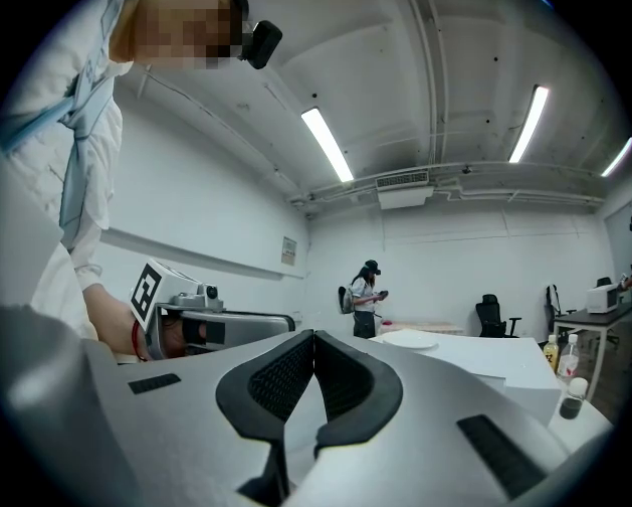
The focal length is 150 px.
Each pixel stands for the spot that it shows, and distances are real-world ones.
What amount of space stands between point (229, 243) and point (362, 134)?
103.38 inches

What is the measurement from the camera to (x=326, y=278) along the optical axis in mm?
3419

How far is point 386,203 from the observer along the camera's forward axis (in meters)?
2.777

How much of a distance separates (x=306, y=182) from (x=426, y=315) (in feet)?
11.533

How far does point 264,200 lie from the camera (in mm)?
2644

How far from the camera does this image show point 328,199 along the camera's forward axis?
122.19 inches

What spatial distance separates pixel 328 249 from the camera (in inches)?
140.21

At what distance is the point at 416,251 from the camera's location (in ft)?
8.708

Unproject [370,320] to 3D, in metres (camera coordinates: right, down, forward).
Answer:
(0.749, 0.918, 1.920)

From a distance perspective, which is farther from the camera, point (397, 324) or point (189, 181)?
point (397, 324)

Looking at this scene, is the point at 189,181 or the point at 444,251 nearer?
the point at 189,181

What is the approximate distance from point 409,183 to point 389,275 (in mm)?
1719

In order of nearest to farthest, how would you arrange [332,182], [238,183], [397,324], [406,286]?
[397,324]
[238,183]
[406,286]
[332,182]

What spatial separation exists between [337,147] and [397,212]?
6.719 ft

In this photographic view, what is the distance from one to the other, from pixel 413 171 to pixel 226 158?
117.96 inches

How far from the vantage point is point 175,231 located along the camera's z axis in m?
1.380

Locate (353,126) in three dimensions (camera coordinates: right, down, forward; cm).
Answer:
(56.0, -191.2, 186.6)

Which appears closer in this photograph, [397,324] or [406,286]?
[397,324]

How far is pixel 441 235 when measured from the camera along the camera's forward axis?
2463mm

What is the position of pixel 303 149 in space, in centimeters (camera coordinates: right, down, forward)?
(-19.7, -173.8, 224.8)

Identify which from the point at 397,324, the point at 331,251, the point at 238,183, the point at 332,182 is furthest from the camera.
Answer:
the point at 331,251

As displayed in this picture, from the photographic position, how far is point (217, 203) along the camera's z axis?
1855 millimetres

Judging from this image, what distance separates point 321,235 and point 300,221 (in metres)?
0.602
